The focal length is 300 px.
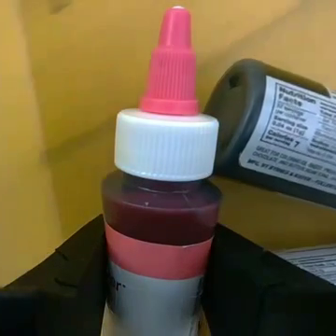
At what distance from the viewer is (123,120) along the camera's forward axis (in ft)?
0.249

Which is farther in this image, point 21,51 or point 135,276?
point 21,51

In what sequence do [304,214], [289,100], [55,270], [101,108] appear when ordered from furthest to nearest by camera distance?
1. [304,214]
2. [101,108]
3. [289,100]
4. [55,270]

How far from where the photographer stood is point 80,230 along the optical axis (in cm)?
8.5

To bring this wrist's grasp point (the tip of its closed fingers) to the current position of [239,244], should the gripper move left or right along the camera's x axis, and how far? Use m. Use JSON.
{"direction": "right", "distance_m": 0.024}

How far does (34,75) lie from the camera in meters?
0.100

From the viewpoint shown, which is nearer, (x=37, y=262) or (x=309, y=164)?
(x=309, y=164)

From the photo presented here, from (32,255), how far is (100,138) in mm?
56

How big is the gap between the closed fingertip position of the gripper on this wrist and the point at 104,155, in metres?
0.031

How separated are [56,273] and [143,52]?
0.256 ft

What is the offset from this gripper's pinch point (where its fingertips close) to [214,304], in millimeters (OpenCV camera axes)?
(19, 17, -25)

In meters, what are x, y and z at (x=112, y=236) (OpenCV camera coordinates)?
(-0.015, 0.018, 0.079)

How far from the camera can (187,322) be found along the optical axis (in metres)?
0.086

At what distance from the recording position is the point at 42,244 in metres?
0.116

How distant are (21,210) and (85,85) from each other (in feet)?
0.177

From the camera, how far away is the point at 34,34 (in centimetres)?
9.7

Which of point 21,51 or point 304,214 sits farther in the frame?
point 304,214

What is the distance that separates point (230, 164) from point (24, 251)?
0.289ft

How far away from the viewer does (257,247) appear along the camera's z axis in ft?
0.268

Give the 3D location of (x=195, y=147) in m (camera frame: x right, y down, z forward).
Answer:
(0.006, -0.005, 0.074)

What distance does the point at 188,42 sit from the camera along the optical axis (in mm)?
77

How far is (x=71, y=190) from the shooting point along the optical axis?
11.3 centimetres

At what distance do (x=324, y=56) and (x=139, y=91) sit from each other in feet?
0.223

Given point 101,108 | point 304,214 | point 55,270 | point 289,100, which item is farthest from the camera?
point 304,214

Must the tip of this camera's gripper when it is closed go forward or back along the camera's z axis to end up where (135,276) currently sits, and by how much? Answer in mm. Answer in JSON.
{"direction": "back", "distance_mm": 32}

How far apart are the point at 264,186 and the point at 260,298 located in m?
0.034

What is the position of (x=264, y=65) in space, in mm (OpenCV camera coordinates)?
(26, -28, 88)
